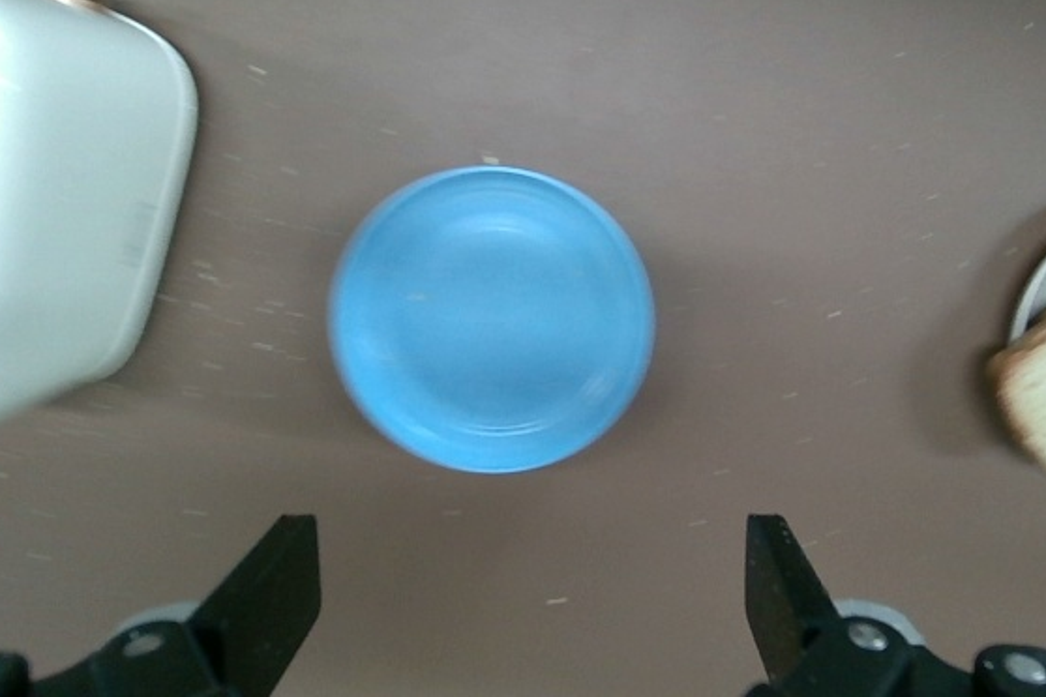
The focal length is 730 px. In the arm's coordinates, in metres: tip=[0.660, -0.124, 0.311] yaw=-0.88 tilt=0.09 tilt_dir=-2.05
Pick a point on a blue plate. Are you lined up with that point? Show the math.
Blue plate: pixel (492, 298)
Going straight down, the gripper lands at: (546, 268)
Gap right in the image: about -0.037 m
Gap up in the image: about -0.019 m
Image right, in the arm's axes = (cos(yaw), sin(yaw)) = (cos(-0.88), sin(-0.88)) = (0.637, -0.771)
Image up, in the arm's axes = (-sin(yaw), cos(yaw)) = (0.771, 0.637)
Move = gap right * image right + gap up * image up = -0.037 * (0.637, -0.771) + (-0.019) * (0.771, 0.637) = (-0.038, 0.016) m
Goal = tip + move = (0.660, -0.124) + (-0.038, 0.016) = (0.622, -0.108) m
Length of the move = sqrt((-0.038)^2 + 0.016^2) = 0.041 m
Lined up (within 0.02 m)? 0.041 >= 0.02, so no
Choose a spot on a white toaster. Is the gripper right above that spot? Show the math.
White toaster: pixel (83, 98)
Going straight down, the gripper lands at: (546, 268)
Gap right in the image: about -0.216 m
Gap up in the image: about 0.108 m
Image right, in the arm's axes = (cos(yaw), sin(yaw)) = (cos(-0.88), sin(-0.88)) = (0.637, -0.771)
Image up, in the arm's axes = (-sin(yaw), cos(yaw)) = (0.771, 0.637)
Move = gap right * image right + gap up * image up = -0.216 * (0.637, -0.771) + 0.108 * (0.771, 0.637) = (-0.054, 0.235) m
Goal = tip + move = (0.660, -0.124) + (-0.054, 0.235) = (0.606, 0.111) m
Length of the move = sqrt((-0.054)^2 + 0.235^2) = 0.241 m
Lined up (within 0.02 m)? 0.241 >= 0.02, so no
